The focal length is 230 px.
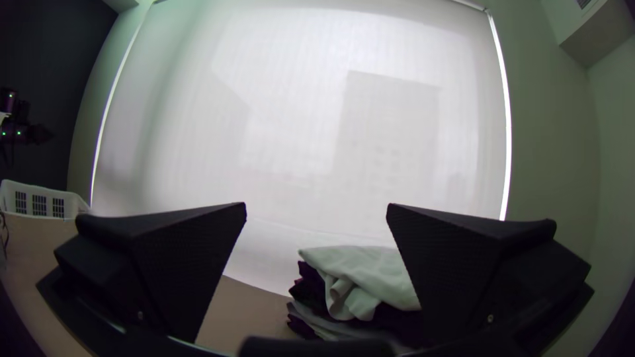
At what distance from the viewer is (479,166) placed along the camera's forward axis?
0.621 m

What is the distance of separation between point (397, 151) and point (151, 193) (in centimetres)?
95.5

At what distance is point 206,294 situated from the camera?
0.066 m

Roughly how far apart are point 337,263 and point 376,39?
71.0cm

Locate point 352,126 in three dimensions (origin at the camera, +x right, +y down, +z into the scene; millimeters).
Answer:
(106, -77, 689)

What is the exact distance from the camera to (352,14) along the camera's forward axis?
74.3 centimetres

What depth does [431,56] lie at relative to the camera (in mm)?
688

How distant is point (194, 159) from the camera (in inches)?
29.25

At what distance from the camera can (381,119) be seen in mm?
681

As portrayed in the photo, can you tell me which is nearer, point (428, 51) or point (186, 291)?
point (186, 291)

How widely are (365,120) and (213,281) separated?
2.163 ft

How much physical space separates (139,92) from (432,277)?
123.4cm

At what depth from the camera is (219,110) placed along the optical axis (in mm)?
752

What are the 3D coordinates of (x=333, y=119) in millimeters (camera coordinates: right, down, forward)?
(46, -98, 699)

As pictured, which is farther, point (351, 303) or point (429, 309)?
point (351, 303)

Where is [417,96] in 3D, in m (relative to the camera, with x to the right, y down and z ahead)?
(0.324, -0.181, 0.677)

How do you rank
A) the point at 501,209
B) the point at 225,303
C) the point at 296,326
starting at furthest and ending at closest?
the point at 501,209
the point at 225,303
the point at 296,326

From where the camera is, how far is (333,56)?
727mm

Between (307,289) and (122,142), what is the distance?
105.5 cm

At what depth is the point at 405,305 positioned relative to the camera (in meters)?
0.263

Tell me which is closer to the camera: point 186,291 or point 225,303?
point 186,291

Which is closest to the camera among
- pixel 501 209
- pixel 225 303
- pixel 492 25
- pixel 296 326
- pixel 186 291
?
pixel 186 291

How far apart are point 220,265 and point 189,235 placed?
0.026m
